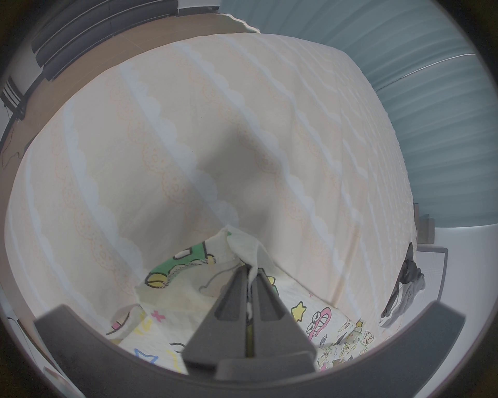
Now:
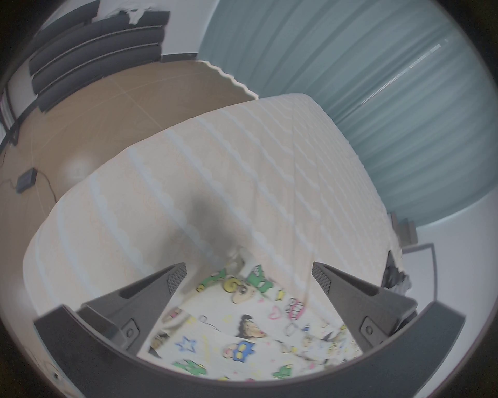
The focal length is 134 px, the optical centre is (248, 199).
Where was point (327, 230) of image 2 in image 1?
[371, 199]
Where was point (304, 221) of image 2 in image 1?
[351, 179]
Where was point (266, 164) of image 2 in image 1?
[307, 93]
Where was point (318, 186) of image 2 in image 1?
[364, 143]
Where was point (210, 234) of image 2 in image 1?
[217, 163]
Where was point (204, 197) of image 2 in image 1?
[214, 107]
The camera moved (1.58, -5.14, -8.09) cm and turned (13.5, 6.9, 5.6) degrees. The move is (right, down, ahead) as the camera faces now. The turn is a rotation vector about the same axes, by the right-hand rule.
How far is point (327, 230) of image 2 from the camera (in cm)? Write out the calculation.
Same point in image 1: (371, 199)
Lens distortion: too large to triangulate
Depth ≈ 31.9 cm
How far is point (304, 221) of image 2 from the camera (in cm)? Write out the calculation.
Same point in image 1: (351, 179)
Lens distortion: too large to triangulate
Depth ≈ 28.3 cm
